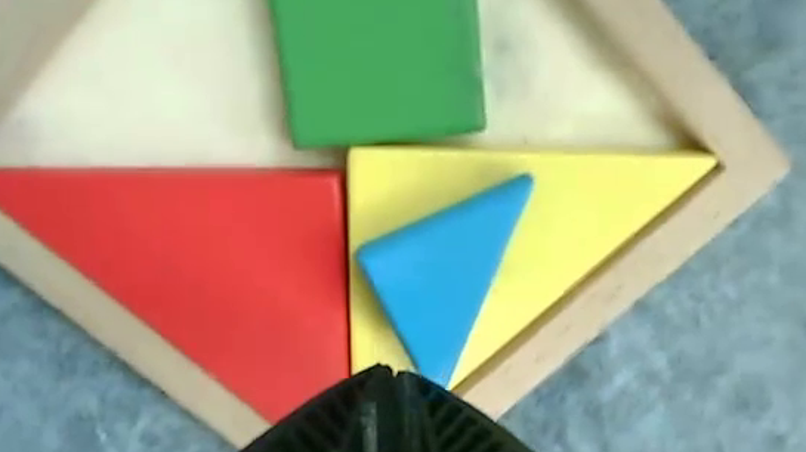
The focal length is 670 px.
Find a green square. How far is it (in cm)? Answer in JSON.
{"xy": [374, 30], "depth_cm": 11.6}
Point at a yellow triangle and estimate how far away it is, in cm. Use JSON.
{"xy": [607, 201], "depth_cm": 12.7}
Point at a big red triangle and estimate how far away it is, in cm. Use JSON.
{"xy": [201, 276], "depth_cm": 13.0}
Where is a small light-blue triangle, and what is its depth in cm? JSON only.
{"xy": [444, 276], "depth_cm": 12.7}
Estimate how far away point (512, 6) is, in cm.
12.1
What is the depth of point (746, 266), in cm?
14.1
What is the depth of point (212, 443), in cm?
15.1
